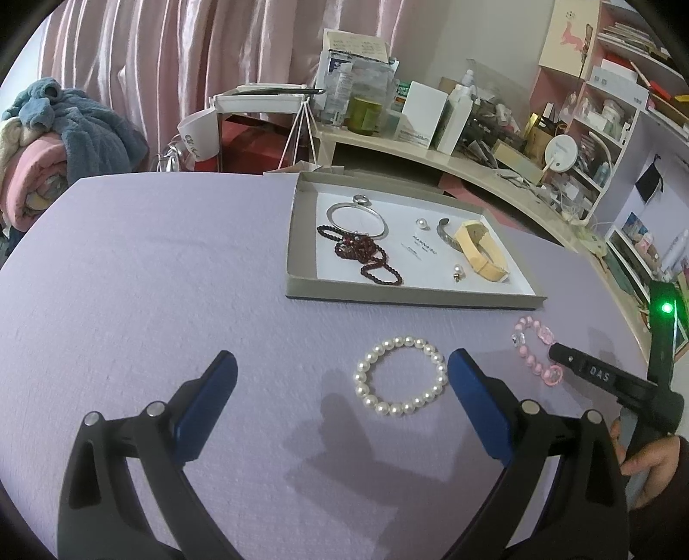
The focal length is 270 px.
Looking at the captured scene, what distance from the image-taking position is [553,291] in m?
0.315

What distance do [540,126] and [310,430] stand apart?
133.1 centimetres

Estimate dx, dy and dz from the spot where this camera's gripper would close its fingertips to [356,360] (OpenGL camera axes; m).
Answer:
(0.010, -0.023, -0.057)

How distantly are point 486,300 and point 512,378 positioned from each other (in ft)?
0.271

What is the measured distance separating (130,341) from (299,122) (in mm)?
552

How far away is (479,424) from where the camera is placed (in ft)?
0.247

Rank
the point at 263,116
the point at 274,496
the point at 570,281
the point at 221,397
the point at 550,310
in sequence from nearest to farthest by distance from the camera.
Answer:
the point at 221,397 → the point at 274,496 → the point at 550,310 → the point at 570,281 → the point at 263,116

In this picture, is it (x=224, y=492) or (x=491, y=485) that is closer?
(x=224, y=492)

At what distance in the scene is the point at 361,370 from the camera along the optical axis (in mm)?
179

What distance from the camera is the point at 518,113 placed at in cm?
79.9

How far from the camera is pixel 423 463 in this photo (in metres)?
0.141

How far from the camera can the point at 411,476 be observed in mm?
134

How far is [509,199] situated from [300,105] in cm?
59.2

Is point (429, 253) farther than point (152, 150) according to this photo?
No

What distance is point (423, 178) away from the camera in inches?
28.55

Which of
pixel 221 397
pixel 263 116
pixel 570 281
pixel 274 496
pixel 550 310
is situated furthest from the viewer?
pixel 263 116

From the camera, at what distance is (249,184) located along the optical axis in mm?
326

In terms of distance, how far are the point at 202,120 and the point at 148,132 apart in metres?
0.607

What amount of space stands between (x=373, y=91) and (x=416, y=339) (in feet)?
2.195

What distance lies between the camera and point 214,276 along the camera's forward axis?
0.697ft

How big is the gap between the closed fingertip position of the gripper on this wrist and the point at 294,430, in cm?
6.7

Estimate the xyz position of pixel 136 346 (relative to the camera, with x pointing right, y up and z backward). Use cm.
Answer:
(-15.7, -4.9, -15.1)

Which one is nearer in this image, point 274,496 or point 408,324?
point 274,496

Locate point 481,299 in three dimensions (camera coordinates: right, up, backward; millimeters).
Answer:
(136, -18, -235)

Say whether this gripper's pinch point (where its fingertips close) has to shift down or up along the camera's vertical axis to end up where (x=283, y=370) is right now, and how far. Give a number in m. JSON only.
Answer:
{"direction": "down", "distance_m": 0.026}

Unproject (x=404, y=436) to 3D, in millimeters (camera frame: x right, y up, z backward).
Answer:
(41, -105, -154)

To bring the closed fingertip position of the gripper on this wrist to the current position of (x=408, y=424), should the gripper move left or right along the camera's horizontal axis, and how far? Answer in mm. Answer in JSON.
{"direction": "right", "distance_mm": 45}
